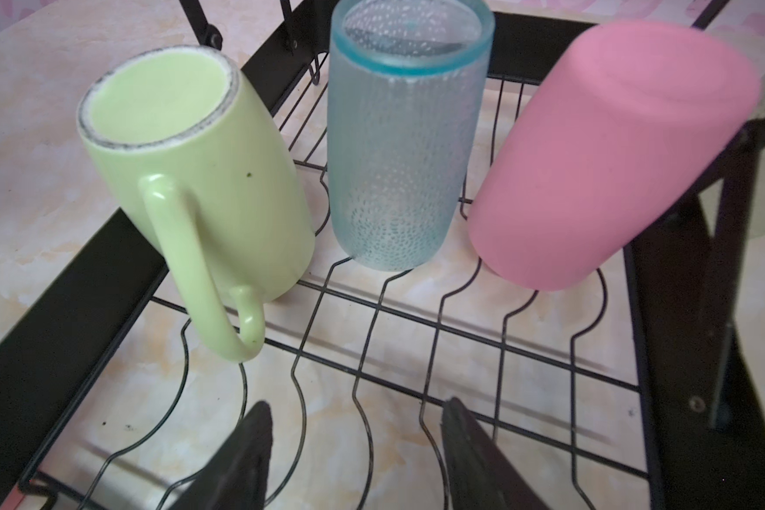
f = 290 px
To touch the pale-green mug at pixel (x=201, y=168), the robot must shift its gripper 5 cm to the left, 7 cm up and 4 cm forward.
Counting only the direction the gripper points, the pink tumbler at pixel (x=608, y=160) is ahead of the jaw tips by 5 cm.
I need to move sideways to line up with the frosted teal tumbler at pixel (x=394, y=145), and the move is 2 cm to the right.
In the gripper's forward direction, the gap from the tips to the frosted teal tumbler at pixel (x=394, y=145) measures 6 cm.
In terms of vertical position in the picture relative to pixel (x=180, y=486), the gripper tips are further up.
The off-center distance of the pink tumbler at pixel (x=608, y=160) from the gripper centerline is 9 cm to the right.
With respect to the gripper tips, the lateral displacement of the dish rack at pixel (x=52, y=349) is 14 cm to the left.
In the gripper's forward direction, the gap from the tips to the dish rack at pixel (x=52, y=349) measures 4 cm.
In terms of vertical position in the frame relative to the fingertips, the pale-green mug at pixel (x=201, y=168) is further up.
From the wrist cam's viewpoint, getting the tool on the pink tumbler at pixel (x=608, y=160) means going up.
